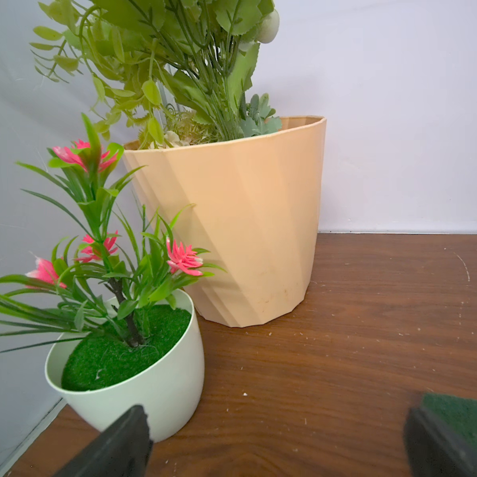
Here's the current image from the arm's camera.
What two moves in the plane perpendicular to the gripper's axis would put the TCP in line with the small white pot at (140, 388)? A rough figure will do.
Left 82mm, down 53mm.
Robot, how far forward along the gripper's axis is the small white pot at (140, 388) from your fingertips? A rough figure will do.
51mm.
